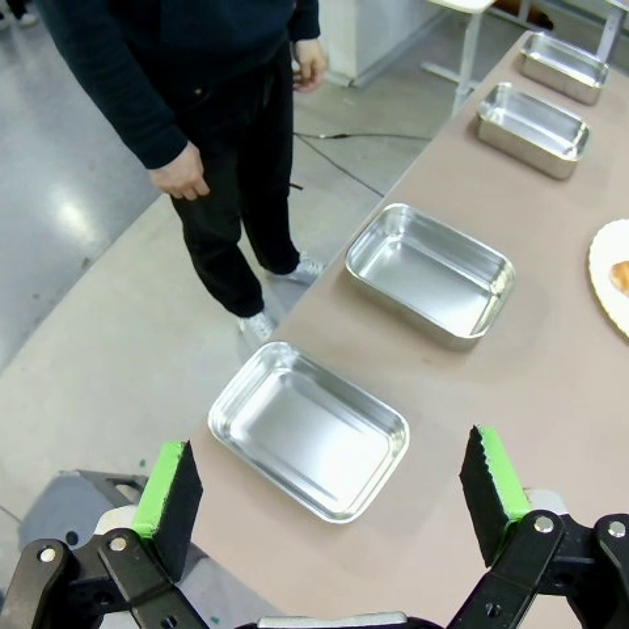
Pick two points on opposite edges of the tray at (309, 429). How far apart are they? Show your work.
Real span ~ 12.9 cm
Edge pixels: (273, 480), (344, 380)
Apparent span = sqrt((344 - 273)**2 + (480 - 380)**2) = 123 px
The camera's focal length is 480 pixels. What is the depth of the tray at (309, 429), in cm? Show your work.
Depth = focal length * real span / apparent span = 480 * 12.9 / 123 = 50.3 cm
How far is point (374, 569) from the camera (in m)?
0.440
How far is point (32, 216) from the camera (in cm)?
195.2
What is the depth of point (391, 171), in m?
1.846
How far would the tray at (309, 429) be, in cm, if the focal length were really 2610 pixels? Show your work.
Depth = focal length * real span / apparent span = 2610 * 12.9 / 123 = 273.7 cm
